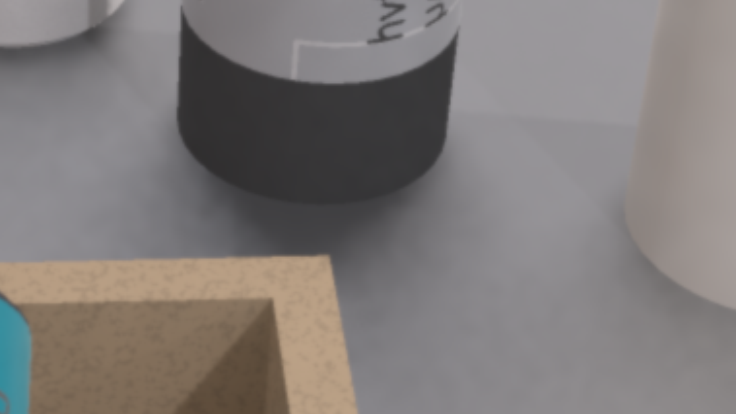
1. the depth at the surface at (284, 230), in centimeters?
66.3
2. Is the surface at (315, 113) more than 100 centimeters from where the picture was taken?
no
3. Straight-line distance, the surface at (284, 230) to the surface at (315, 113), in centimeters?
3.3
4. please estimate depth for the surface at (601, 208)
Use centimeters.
68.1
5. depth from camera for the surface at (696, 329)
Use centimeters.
64.4
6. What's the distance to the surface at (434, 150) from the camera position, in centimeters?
68.7
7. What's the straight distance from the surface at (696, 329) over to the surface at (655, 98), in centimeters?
6.0
